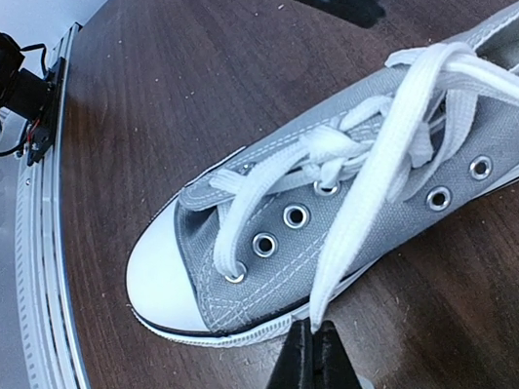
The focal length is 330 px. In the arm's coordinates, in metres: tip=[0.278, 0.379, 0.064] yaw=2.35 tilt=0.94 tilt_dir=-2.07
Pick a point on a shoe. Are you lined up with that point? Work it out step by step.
Shoe: at (250, 252)
Spot straight below the gripper: (356, 325)
Gap right in the image ≈ -0.027 m
Gap up in the image ≈ 0.030 m
Image right, in the arm's axes = (cos(yaw), sin(yaw)) = (cos(2.35), sin(2.35)) = (-0.703, 0.711)
Image up, in the arm's axes = (-sin(yaw), cos(yaw)) = (-0.711, -0.703)
Move = gap right × image right + gap up × image up = -0.027 × (-0.703, 0.711) + 0.030 × (-0.711, -0.703) = (-0.002, -0.040) m
Target = tip + move = (0.278, 0.379) + (-0.002, -0.040) = (0.276, 0.339) m
Distance to move = √((-0.002)² + (-0.040)²) = 0.040 m
Lined up (within 0.02 m)? 0.040 ≥ 0.02, so no
